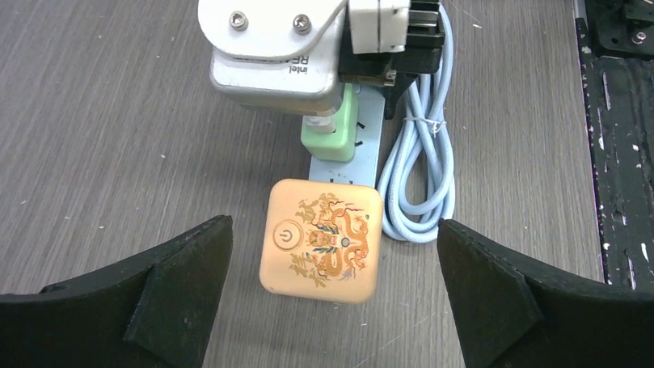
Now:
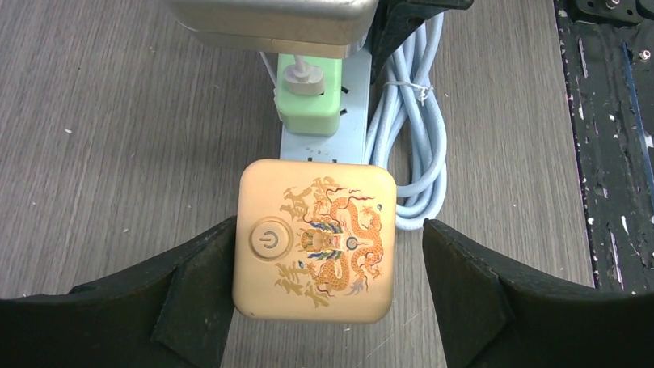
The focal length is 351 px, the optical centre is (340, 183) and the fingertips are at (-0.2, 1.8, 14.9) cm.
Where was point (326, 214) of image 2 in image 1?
[327, 220]
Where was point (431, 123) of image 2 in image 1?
[442, 152]
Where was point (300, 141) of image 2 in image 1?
[325, 166]
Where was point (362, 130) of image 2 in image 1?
[373, 158]
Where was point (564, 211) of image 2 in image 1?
[578, 235]
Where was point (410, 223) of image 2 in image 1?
[422, 237]
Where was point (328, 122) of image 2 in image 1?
[343, 152]
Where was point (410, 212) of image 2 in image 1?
[421, 227]
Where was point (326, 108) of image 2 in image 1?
[337, 142]
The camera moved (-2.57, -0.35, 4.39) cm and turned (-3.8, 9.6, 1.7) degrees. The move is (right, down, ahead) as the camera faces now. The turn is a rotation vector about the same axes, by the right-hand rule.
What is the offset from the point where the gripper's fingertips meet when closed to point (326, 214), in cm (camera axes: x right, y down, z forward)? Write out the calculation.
Same point in image 1: (327, 220)
Lens distortion: small
Without the rotation = (327, 220) rotated by (3.8, -9.6, -1.7) degrees = (268, 198)
Parallax in x = 268 − 326 = -58 px
Pixels from centre = 268 − 340 = -72 px
Depth = (focal length × move right − pixels from centre × move ahead) ÷ parallax = (351 × (-2.57) − (-72) × 4.39) ÷ (-58) = (-902.07 − (-316.08)) ÷ (-58) = -585.99 ÷ (-58) = 10.1 cm
Right of the camera = (x − centre x) × depth ÷ focal length = (326 − 340) × 10.1 ÷ 351 = -0.4 cm
Down from the camera = (y − centre y) × depth ÷ focal length = (214 − 183) × 10.1 ÷ 351 = 0.9 cm
Offset = (right, down, depth) − fingertips = (-0.4, 0.9, 10.1) − (-0.2, 1.8, 14.9) = (-0.2, -0.9, -4.8) cm
Would closing now pinch that exact spot? no
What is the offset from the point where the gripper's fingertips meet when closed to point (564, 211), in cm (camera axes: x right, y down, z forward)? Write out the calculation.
Same point in image 1: (578, 235)
Lens distortion: small
Without the rotation = (578, 235) rotated by (3.8, -9.6, -1.7) degrees = (500, 202)
Parallax in x = 500 − 564 = -64 px
Pixels from centre = 500 − 340 = 160 px
Depth = (focal length × move right − pixels from centre × move ahead) ÷ parallax = (351 × (-2.57) − 160 × 4.39) ÷ (-64) = (-902.07 − 702.4) ÷ (-64) = -1604.47 ÷ (-64) = 25.1 cm
Right of the camera ≈ 16.3 cm
Down from the camera ≈ 2.0 cm
Offset = (right, down, depth) − fingertips = (16.3, 2.0, 25.1) − (-0.2, 1.8, 14.9) = (16.5, 0.2, 10.2) cm
Would closing now pinch that exact spot? no
